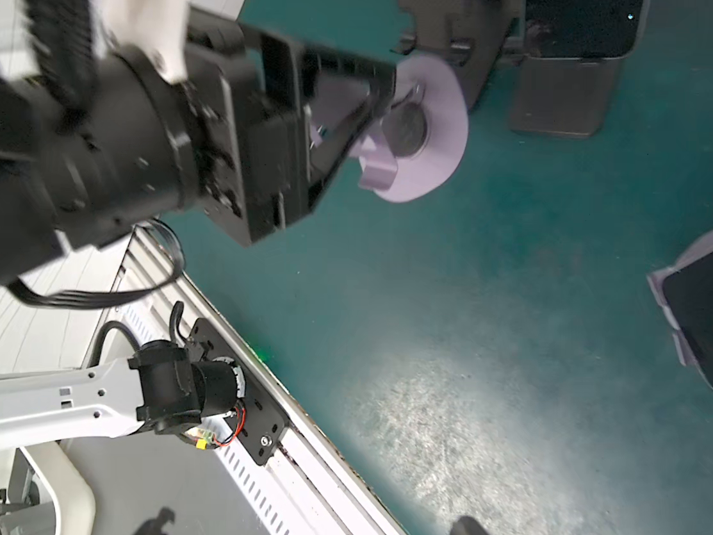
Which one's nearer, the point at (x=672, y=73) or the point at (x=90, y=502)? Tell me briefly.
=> The closer one is the point at (x=672, y=73).
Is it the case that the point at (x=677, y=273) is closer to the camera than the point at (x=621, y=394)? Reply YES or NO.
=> YES
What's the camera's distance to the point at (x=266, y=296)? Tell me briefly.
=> About 52.4 cm.
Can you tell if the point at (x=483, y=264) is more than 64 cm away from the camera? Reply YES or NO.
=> NO
